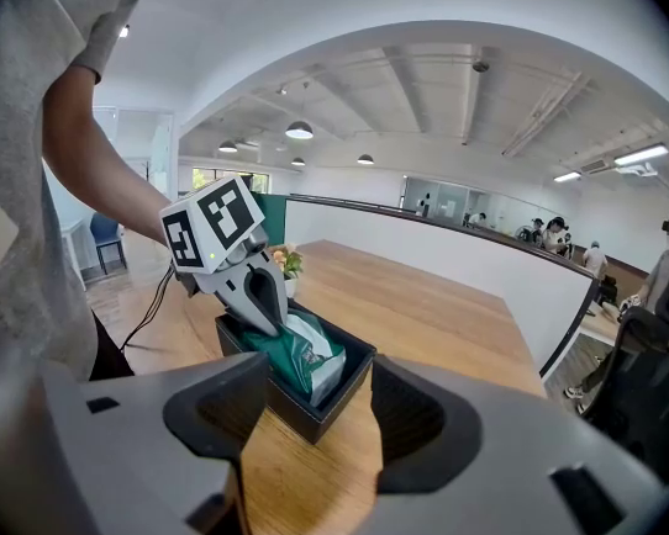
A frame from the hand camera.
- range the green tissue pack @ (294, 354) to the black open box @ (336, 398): 72 millimeters
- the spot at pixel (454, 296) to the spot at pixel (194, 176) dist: 6710 millimeters
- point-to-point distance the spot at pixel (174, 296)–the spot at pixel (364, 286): 585 millimeters
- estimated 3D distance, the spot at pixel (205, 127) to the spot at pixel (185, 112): 2981 millimeters
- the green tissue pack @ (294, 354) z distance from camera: 214 millimeters
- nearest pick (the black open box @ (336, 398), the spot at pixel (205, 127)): the black open box @ (336, 398)
